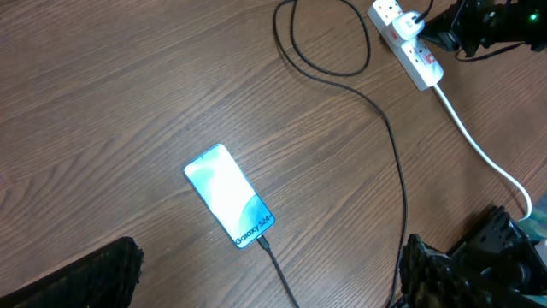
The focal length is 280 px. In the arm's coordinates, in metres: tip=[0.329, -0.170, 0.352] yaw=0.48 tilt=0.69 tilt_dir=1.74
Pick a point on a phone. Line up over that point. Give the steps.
Phone: pixel (214, 174)
Where the gripper would land: (215, 218)
Offset right in the picture ~ -0.006 m
Offset up in the picture ~ 0.070 m
Picture right, in the arm's axes = (cos(yaw), sin(yaw)) = (cos(0.48), sin(0.48)) = (0.887, 0.462)
Picture up, in the arm's axes = (-sin(yaw), cos(yaw)) = (-0.462, 0.887)
Move = offset right * picture right + offset up * picture up = -0.006 * (0.887, 0.462) + 0.070 * (-0.462, 0.887) = (-0.038, 0.059) m
Target = tip + move = (0.329, -0.170) + (-0.038, 0.059) = (0.291, -0.111) m
Distance to move = sqrt((-0.038)**2 + 0.059**2) = 0.070 m
Lined up to begin with (within 0.02 m)? 0.070 >= 0.02, so no
